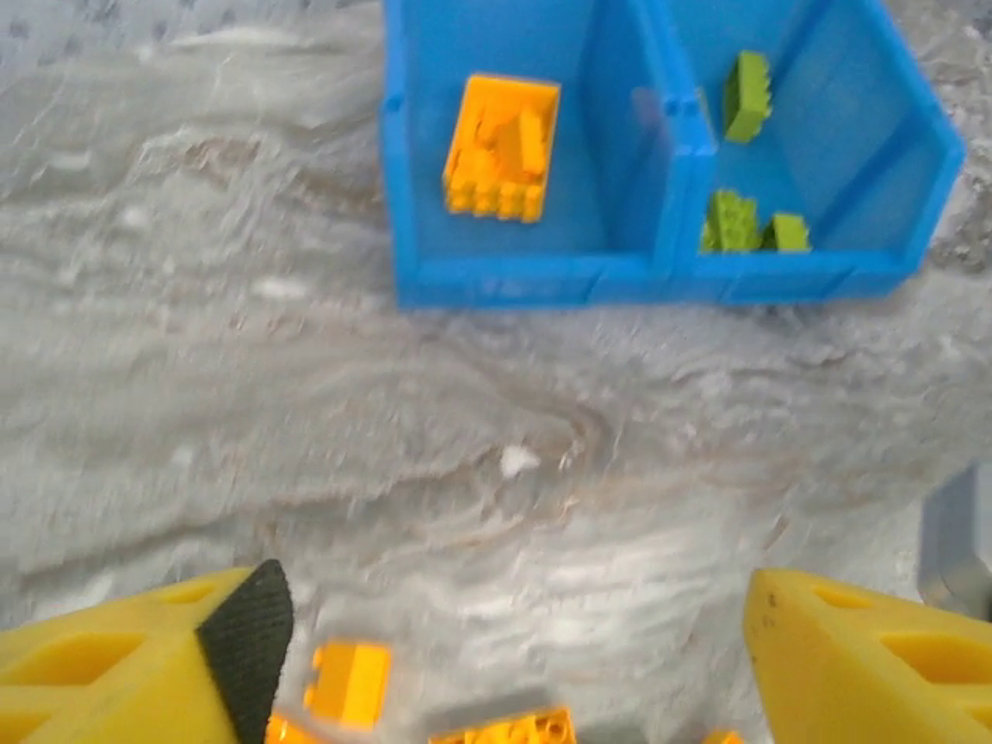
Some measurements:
<question>Is the orange lego at x=498, y=166 thinner than 10 centimeters in width? Reply YES or NO.</question>
<answer>YES.</answer>
<question>in this photo, which way does the blue bin at x=859, y=151 have to slide to end up at the orange lego at x=498, y=166: right or left?</question>
<answer>Left.</answer>
